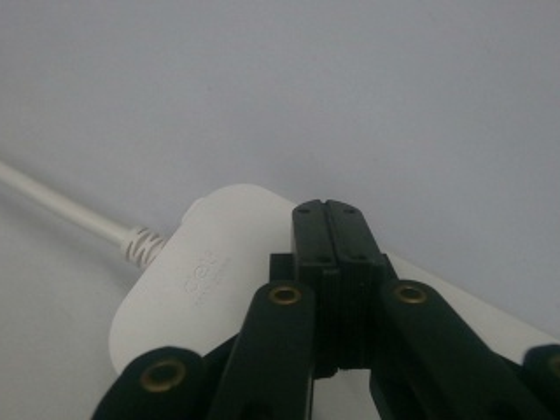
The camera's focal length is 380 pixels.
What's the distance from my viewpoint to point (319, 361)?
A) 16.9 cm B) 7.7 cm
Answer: B) 7.7 cm
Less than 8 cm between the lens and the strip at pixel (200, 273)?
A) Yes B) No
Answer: B) No
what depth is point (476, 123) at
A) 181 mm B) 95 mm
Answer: A) 181 mm
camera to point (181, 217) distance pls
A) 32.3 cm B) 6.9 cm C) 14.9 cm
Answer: C) 14.9 cm
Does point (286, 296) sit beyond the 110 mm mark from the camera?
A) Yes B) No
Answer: B) No
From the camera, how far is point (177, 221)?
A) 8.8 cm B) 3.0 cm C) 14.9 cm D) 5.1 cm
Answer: C) 14.9 cm
